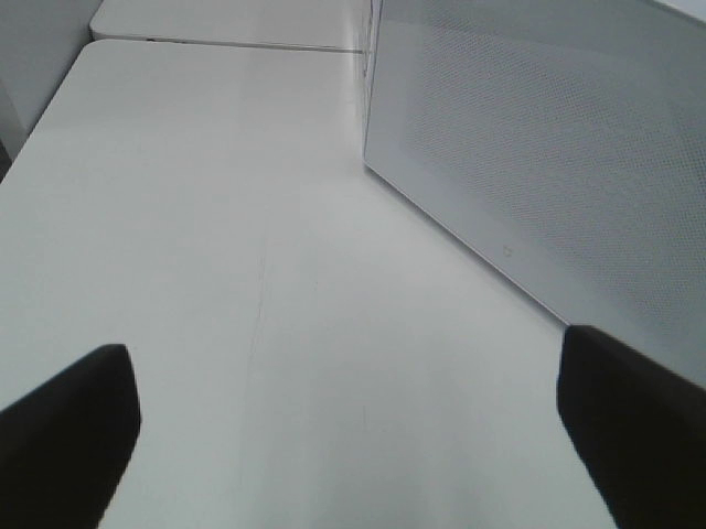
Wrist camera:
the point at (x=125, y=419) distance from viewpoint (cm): 11.4
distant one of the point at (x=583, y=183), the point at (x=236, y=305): point at (x=236, y=305)
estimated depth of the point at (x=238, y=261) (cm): 45.4
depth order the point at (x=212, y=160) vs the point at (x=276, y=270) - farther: point at (x=212, y=160)
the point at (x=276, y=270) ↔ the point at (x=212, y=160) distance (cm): 15.7
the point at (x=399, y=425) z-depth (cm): 36.4
